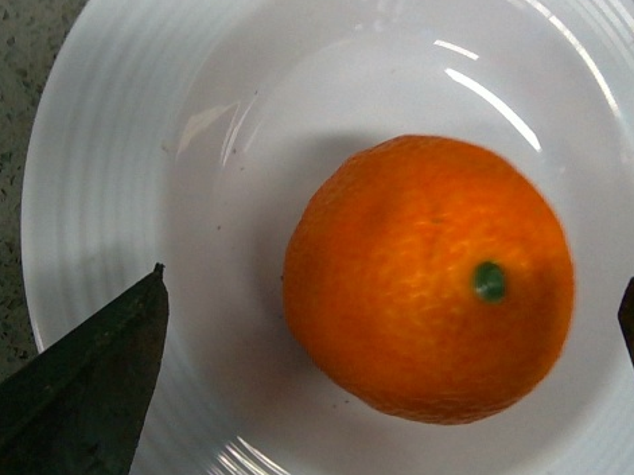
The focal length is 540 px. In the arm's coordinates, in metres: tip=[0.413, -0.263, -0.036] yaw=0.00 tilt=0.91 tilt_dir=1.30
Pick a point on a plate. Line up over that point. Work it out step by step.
Plate: pixel (310, 15)
Spot straight below the gripper: (374, 301)
Offset right in the image ≈ -0.008 m
Offset up in the image ≈ 0.090 m
Image right, in the arm's axes = (cos(yaw), sin(yaw)) = (cos(0.00), sin(0.00)) = (1.000, 0.000)
Image up, in the arm's axes = (-sin(yaw), cos(yaw)) = (0.000, 1.000)
Move = offset right · image right + offset up · image up = -0.008 · (1.000, 0.000) + 0.090 · (0.000, 1.000) = (-0.008, 0.090) m
Goal = tip + move = (0.413, -0.263) + (-0.008, 0.090) = (0.405, -0.173) m
Distance to move = √((-0.008)² + 0.090²) = 0.090 m
Lined up to begin with (within 0.02 m)? 0.090 ≥ 0.02, so no
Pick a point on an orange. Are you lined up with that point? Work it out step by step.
Orange: pixel (427, 273)
Spot straight below the gripper: (374, 301)
Offset right in the image ≈ 0.009 m
Offset up in the image ≈ 0.006 m
Image right, in the arm's axes = (cos(yaw), sin(yaw)) = (cos(0.00), sin(0.00)) = (1.000, 0.000)
Image up, in the arm's axes = (-sin(yaw), cos(yaw)) = (0.000, 1.000)
Move = offset right · image right + offset up · image up = 0.009 · (1.000, 0.000) + 0.006 · (0.000, 1.000) = (0.009, 0.006) m
Goal = tip + move = (0.413, -0.263) + (0.009, 0.006) = (0.422, -0.257) m
Distance to move = √(0.009² + 0.006²) = 0.011 m
Lined up (within 0.02 m)? 0.011 < 0.02, so yes
